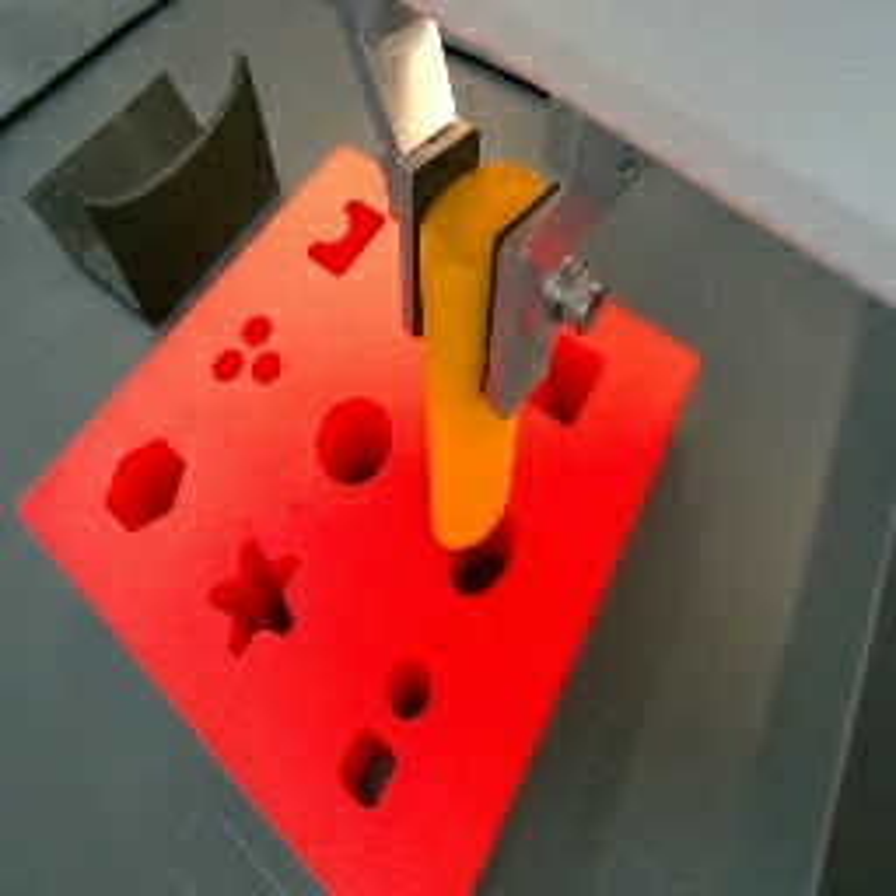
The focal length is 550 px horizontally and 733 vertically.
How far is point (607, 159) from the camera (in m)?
0.093
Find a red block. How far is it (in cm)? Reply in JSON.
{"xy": [383, 694], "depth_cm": 20.6}
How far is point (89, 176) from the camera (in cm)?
36.7
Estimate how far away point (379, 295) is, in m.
0.284
